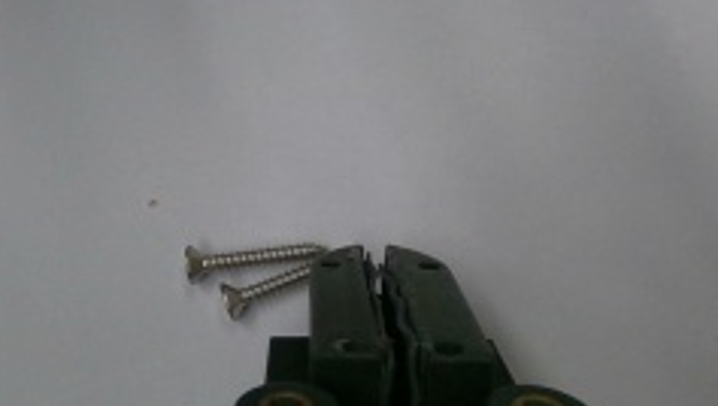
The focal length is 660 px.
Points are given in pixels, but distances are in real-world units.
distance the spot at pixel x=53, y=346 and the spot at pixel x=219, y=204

0.039 m

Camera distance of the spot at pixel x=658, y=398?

0.106 m

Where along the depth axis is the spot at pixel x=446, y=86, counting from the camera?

0.127 m

